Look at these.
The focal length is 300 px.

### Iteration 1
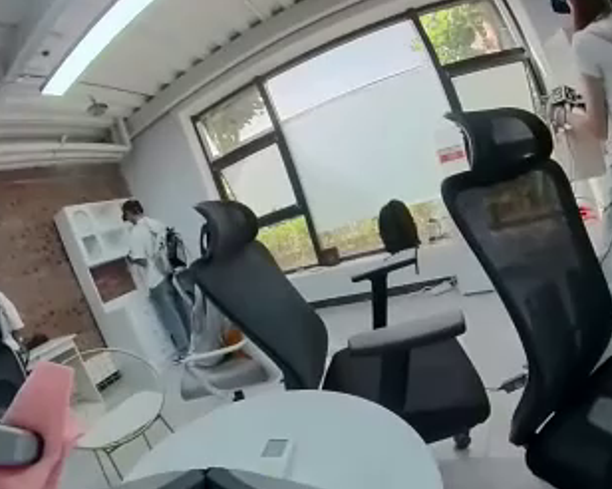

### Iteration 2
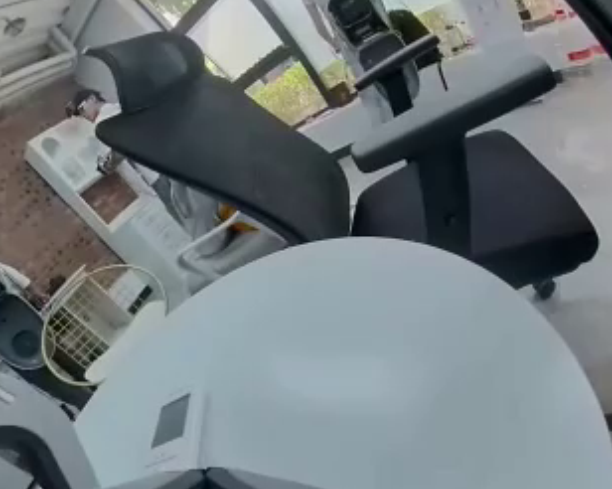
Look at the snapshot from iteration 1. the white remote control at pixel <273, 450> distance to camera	38 centimetres
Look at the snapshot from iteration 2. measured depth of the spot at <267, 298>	29 centimetres
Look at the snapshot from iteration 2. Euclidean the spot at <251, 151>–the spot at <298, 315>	48 centimetres
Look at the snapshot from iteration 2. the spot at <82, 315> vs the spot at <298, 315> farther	the spot at <82, 315>
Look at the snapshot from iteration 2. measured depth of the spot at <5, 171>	192 centimetres
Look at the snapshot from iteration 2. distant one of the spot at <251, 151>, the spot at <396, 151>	the spot at <251, 151>
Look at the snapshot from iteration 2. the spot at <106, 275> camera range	253 centimetres
